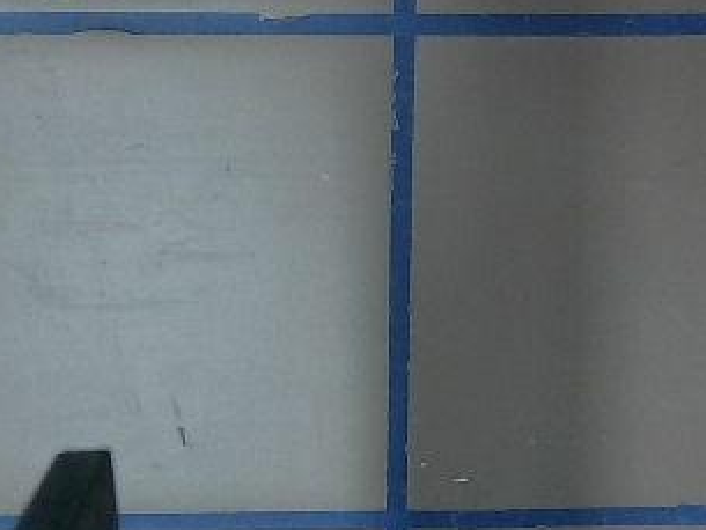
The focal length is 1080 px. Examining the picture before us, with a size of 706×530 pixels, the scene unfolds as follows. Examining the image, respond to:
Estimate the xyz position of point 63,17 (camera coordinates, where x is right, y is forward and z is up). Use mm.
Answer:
(-124, 462, 107)

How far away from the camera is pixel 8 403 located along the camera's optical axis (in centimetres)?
51.0

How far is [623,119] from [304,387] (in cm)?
19.1

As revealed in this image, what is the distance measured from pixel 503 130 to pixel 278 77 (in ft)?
0.335

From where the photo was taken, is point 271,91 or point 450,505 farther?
point 450,505

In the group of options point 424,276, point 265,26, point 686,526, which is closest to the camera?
point 265,26

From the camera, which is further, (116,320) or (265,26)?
(116,320)

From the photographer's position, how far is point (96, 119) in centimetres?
47.4

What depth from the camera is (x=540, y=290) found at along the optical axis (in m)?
0.498

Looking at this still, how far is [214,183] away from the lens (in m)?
0.483

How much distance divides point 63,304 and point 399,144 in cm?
16.9

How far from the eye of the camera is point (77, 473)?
0.438 feet

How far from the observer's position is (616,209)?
0.488m

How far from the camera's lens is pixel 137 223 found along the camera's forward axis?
1.599 feet

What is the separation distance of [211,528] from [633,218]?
247mm

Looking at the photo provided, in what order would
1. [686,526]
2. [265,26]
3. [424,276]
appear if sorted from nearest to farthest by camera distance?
[265,26], [424,276], [686,526]

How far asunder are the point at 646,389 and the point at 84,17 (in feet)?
1.008

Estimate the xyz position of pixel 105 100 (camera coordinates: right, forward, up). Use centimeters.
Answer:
(-10.8, 47.2, 7.2)

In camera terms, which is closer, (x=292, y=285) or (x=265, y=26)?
(x=265, y=26)

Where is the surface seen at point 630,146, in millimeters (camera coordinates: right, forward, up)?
(124, 481, 53)

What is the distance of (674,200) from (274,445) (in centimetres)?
21.7

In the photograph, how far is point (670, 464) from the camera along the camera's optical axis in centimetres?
52.3

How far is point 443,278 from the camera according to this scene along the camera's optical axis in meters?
0.496
